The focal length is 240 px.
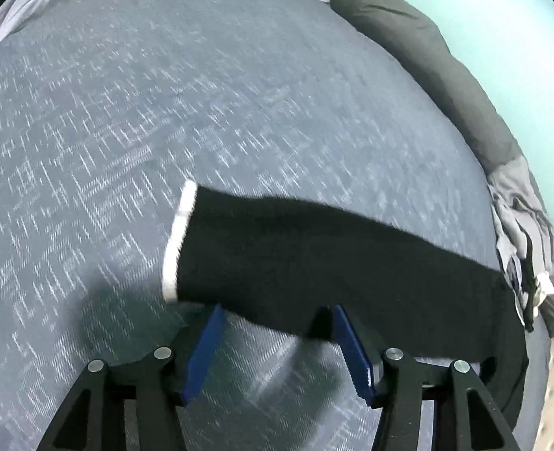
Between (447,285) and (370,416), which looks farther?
(447,285)

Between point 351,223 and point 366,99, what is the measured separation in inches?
9.36

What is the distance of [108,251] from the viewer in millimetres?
107

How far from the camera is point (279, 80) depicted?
231 millimetres

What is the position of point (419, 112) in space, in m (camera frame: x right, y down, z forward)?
(0.304, -0.250, 0.424)

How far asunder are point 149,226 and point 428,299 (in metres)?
0.230

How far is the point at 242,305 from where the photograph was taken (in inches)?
5.00

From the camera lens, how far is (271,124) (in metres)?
0.196

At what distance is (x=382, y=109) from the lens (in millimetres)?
322

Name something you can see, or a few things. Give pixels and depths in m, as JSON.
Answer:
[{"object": "cuff", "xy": [177, 244], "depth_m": 0.124}]

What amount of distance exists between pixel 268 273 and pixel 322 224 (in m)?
0.057

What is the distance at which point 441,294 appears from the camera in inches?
7.84

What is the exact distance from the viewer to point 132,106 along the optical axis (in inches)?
5.69

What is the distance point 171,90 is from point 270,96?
0.092 meters

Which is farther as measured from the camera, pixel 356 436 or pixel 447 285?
pixel 447 285

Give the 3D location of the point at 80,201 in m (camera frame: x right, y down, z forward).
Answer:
(-0.114, -0.016, 0.108)

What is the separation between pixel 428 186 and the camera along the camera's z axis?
29.1 cm
